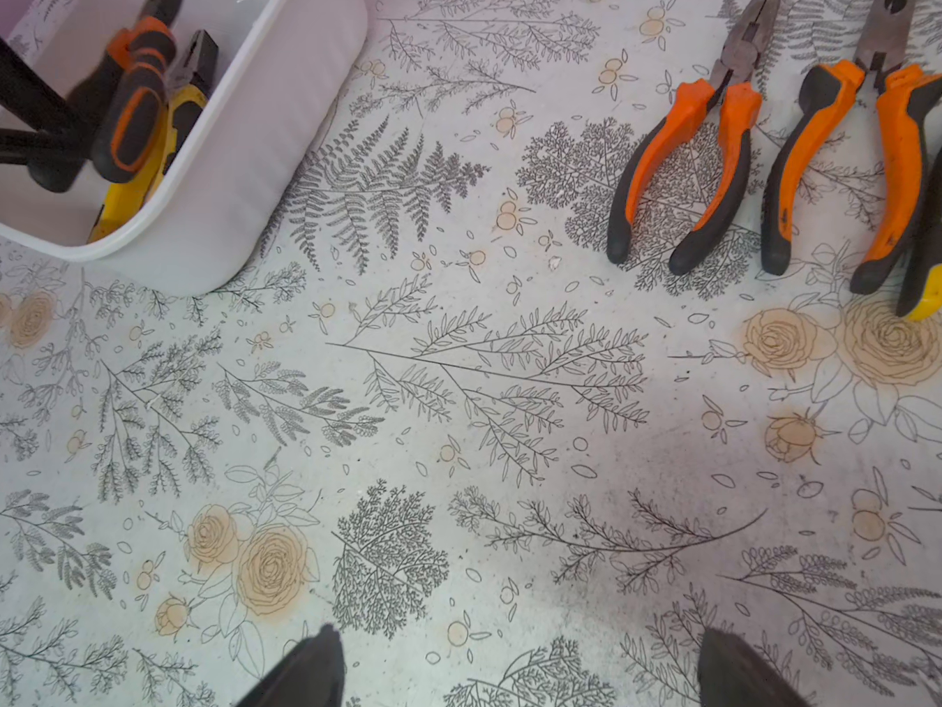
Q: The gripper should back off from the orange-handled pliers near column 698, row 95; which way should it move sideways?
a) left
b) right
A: a
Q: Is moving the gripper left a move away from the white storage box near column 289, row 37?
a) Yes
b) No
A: b
